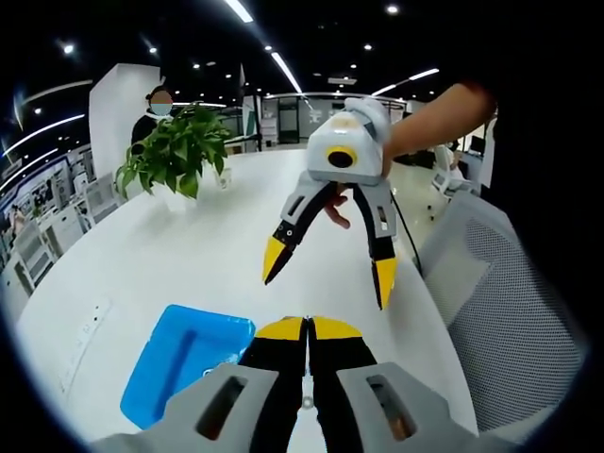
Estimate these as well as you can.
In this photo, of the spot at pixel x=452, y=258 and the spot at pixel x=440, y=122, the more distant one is the spot at pixel x=452, y=258.
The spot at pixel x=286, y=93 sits 512.0 centimetres from the camera.
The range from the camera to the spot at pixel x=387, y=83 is 425.1 centimetres.
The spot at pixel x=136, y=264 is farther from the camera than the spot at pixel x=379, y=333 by 11.4 centimetres.
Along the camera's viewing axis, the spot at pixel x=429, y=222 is 207.8 centimetres out.
